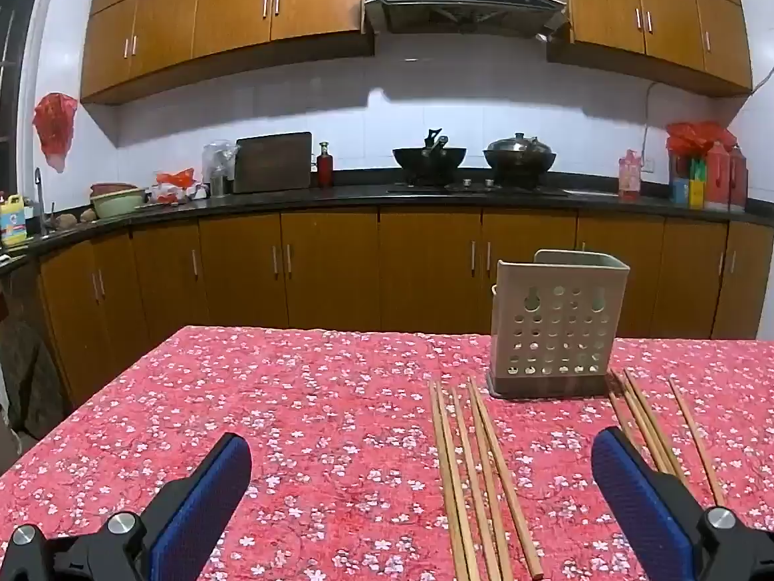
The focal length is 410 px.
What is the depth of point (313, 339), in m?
0.552
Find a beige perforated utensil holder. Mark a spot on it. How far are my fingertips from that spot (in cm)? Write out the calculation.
Where the fingertips would meet: pixel (421, 423), depth ≈ 13.1 cm
Beige perforated utensil holder: pixel (557, 305), depth ≈ 38.1 cm
Ahead = object depth − fingertip depth = 38.1 − 13.1 = 25.0 cm
Right of the fingertips ≈ 13.1 cm
Down from the fingertips ≈ -4.5 cm
Distance = √(ahead² + right² + down²) = √(25.0² + 13.1² + (-4.5)²) = 28.6 cm
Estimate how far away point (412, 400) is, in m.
0.415
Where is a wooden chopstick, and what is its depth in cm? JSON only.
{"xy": [535, 570], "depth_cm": 20.8}
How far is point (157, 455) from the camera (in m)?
0.298
